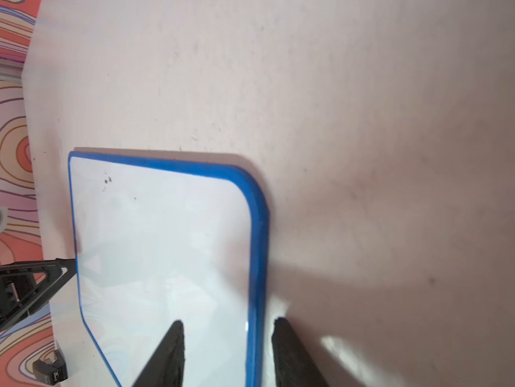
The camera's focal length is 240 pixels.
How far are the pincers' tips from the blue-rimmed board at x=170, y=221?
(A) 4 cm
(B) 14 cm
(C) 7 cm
(C)
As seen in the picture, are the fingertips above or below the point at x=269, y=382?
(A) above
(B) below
(A)
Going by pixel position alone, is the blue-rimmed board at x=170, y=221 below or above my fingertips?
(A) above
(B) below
(A)
